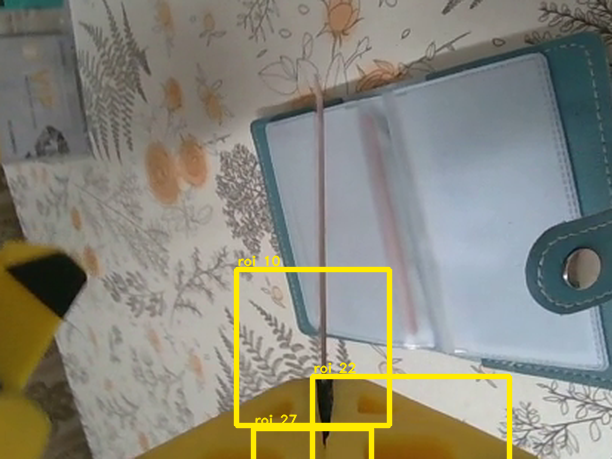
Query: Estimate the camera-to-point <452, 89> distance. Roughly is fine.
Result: Looking through the camera, point <452, 89> is about 179 millimetres away.
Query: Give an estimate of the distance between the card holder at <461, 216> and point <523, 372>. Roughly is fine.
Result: The vector from the card holder at <461, 216> to point <523, 372> has a length of 55 millimetres.
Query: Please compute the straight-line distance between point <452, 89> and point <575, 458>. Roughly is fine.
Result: The 3D distance between point <452, 89> and point <575, 458> comes to 129 millimetres.
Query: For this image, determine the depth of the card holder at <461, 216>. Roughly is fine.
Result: The camera is separated from the card holder at <461, 216> by 191 millimetres.
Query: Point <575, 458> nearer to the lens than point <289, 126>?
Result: yes
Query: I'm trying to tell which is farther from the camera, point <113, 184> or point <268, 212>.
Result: Between point <113, 184> and point <268, 212>, the one lying at greater depth is point <113, 184>.
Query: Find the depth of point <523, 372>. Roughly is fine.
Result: Measured from the camera, point <523, 372> is 193 millimetres away.
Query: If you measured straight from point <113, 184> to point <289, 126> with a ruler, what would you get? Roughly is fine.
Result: Point <289, 126> lies at a distance from point <113, 184> of about 222 millimetres.
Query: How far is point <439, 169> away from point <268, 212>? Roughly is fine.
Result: The straight-line distance between point <439, 169> and point <268, 212> is 114 millimetres.
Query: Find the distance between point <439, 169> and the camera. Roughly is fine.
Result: In this image, the depth of point <439, 169> is roughly 191 millimetres.
